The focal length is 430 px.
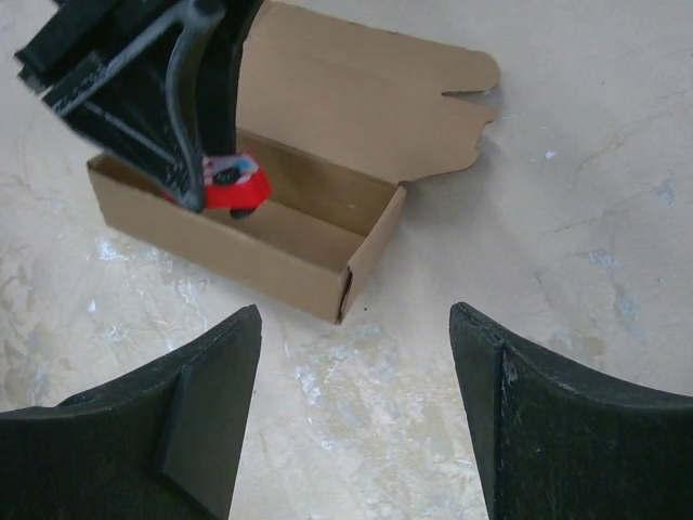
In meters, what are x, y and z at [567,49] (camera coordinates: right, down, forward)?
(0.172, -0.174, 0.337)

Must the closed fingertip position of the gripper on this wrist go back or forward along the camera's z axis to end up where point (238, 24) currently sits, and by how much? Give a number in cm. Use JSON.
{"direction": "forward", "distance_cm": 5.4}

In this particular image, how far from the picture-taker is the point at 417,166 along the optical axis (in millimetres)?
310

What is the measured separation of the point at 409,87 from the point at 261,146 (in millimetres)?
131

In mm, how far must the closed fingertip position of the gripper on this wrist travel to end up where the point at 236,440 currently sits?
55

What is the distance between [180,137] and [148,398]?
0.530 ft

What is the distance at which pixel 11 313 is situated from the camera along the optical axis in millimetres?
352

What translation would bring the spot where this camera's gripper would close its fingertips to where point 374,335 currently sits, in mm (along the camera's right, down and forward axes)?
(16, 35, 164)

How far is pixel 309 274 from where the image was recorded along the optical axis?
241mm

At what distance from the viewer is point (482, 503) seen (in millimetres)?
284

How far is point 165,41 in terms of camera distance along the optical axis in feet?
0.540

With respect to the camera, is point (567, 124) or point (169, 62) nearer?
point (169, 62)

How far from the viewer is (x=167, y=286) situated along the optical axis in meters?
0.340

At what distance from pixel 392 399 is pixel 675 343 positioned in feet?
0.649

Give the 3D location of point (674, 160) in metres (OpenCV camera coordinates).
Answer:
(0.238, -0.078, 0.311)

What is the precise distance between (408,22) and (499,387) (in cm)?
35.2

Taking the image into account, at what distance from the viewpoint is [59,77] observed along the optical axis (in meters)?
0.181

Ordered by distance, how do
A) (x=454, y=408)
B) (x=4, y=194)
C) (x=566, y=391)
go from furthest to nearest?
(x=4, y=194) → (x=454, y=408) → (x=566, y=391)

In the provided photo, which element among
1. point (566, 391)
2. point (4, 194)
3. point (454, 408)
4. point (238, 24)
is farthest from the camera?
point (4, 194)

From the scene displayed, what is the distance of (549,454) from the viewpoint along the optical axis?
0.072m

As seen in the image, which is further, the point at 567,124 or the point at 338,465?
the point at 567,124

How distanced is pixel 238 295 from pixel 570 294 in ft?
0.808

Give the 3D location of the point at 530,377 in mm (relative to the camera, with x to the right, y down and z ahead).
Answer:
(34, 22, 82)

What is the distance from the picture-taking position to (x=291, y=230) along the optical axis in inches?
13.06

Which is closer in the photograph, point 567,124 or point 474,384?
point 474,384

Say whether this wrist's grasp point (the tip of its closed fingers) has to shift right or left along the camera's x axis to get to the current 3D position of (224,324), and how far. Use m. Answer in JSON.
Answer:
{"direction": "left", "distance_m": 0.036}

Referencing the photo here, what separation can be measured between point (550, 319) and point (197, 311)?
0.868ft
